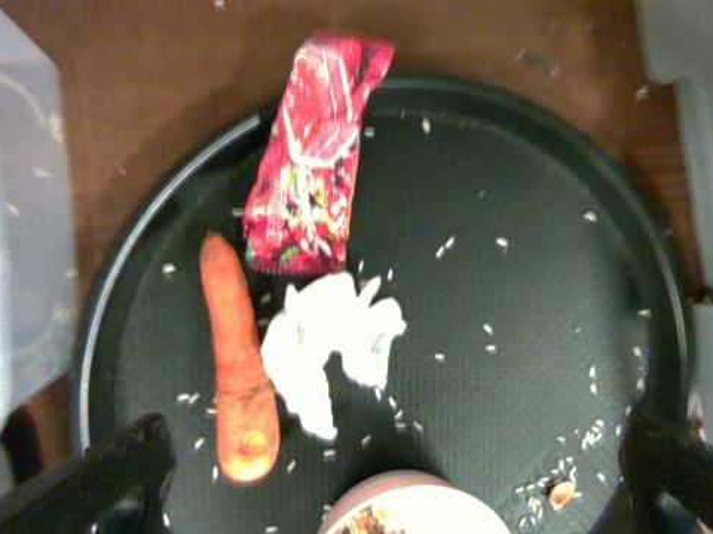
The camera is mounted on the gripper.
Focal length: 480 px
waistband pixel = No waistband visible
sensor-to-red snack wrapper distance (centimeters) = 26.3
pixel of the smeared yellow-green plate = No smeared yellow-green plate in view
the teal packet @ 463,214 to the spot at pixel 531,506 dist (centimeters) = Not in frame
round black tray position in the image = 520,223
